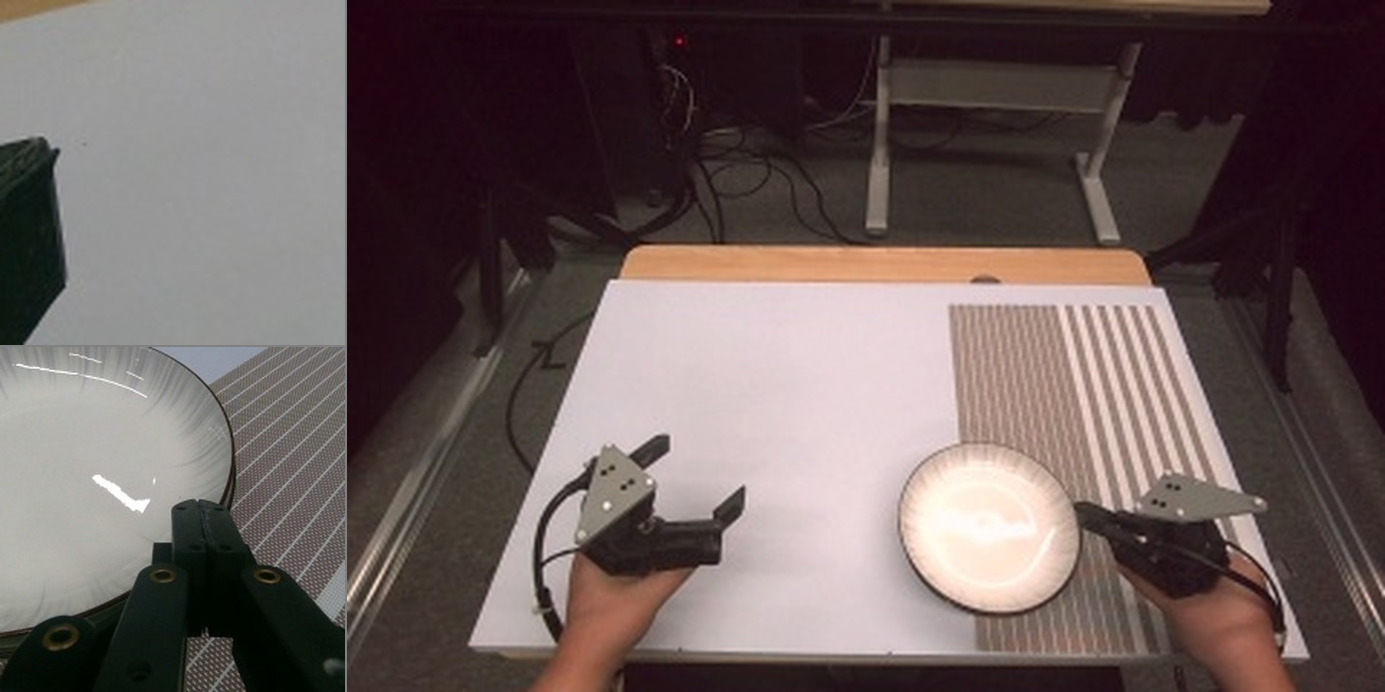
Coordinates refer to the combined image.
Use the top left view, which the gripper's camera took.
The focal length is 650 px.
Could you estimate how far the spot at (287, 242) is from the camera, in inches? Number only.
9.9
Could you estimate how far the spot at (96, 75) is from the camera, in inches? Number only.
14.6
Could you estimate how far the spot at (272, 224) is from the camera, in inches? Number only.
10.3
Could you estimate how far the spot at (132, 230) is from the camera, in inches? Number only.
10.7
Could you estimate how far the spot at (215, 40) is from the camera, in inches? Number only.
15.2
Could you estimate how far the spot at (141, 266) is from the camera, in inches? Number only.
10.0
